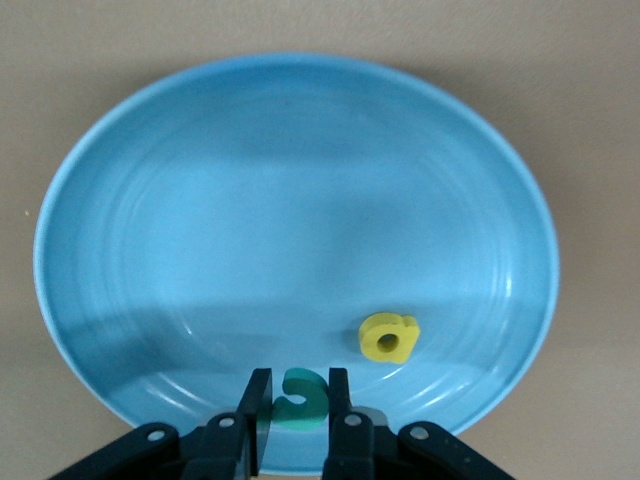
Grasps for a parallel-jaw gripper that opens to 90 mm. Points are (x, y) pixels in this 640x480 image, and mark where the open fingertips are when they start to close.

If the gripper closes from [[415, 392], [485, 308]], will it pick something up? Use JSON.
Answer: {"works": false, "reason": "misses"}

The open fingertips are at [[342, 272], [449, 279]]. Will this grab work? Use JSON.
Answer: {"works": false, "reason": "misses"}

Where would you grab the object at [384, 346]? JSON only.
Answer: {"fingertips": [[335, 329], [433, 333]]}

